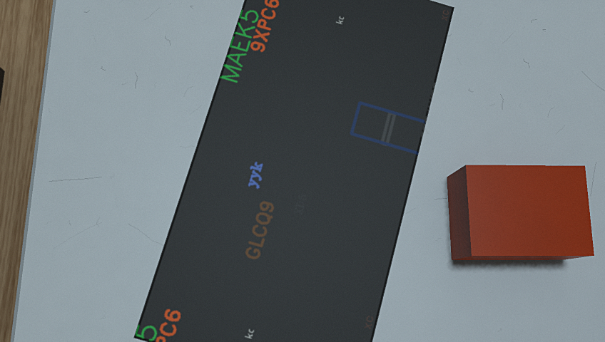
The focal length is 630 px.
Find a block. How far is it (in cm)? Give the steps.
Pixel: (519, 212)
Opposite edges: (449, 212), (589, 212)
Span in pixels = 589 - 449 = 140 px
Actual span ≈ 5.3 cm
Distance = focal length · actual span / span in pixels = 630 · 5.3 / 140 = 23.9 cm
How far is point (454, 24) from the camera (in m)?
0.28
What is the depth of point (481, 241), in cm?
23.9
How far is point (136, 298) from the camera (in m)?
0.25
